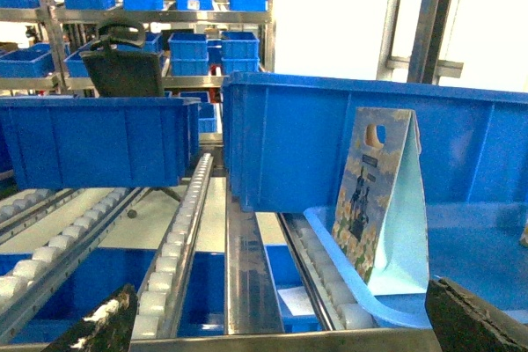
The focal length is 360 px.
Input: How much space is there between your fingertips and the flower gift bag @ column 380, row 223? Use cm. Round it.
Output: 20
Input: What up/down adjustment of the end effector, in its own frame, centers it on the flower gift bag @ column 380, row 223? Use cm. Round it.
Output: 8 down
